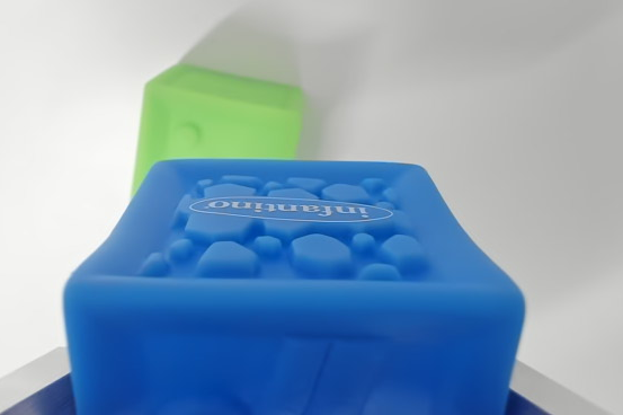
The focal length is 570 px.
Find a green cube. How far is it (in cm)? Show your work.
Position in the image: (201, 112)
Endpoints: (141, 125), (298, 142)
Size in the image = √((298 − 141)² + (142 − 125)²) = 158 px
Physical size ≈ 5.3 cm
Distance from the camera = focal length × physical size / size in the image = 570 × 5.3 / 158 = 19.1 cm
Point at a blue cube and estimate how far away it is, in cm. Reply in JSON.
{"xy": [260, 297], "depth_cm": 7.1}
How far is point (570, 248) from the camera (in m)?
0.26
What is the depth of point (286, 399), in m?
0.07
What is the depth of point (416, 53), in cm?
23.5
